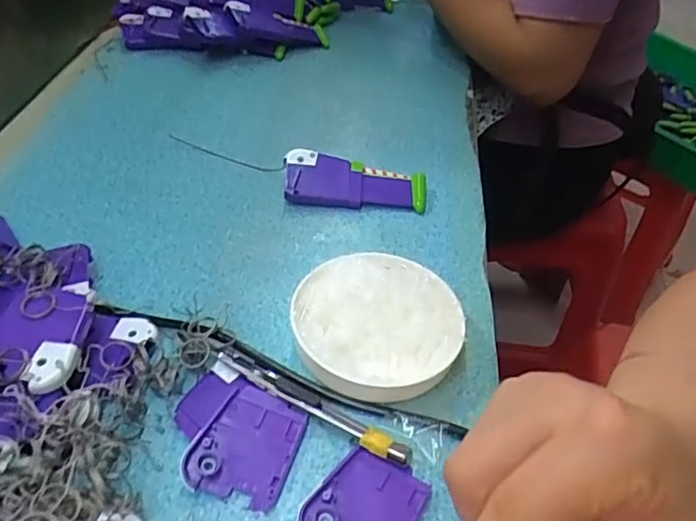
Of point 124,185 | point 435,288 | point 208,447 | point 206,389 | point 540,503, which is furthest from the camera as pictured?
point 124,185

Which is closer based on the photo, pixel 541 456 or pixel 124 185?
pixel 541 456

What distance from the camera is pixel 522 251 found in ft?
2.876

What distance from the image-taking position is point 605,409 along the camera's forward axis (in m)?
0.176

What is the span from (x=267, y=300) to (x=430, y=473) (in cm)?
15.7

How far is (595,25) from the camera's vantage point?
56.3cm

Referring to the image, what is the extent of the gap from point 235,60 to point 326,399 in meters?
0.448

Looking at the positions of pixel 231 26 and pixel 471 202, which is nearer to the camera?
pixel 471 202

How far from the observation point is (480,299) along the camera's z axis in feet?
1.305

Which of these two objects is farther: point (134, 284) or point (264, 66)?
point (264, 66)

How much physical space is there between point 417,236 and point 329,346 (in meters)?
0.141

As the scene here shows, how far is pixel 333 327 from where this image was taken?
13.86 inches

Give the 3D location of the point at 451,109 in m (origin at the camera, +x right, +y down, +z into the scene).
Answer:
(0.107, -0.158, 0.576)

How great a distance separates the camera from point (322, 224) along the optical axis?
44.1 centimetres

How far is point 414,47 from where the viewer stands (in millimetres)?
659

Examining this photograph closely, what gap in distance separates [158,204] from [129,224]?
3.0 cm

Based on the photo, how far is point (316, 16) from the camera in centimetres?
71.0

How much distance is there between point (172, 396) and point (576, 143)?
2.019 feet

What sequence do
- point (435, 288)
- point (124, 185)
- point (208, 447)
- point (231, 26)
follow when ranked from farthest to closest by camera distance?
point (231, 26) → point (124, 185) → point (435, 288) → point (208, 447)

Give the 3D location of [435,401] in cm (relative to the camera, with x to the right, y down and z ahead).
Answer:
(5.2, 8.4, 33.0)

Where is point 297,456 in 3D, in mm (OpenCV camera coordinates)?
(-28, 109, 306)

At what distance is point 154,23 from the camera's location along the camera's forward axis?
0.638m

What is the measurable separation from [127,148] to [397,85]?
29.0 cm
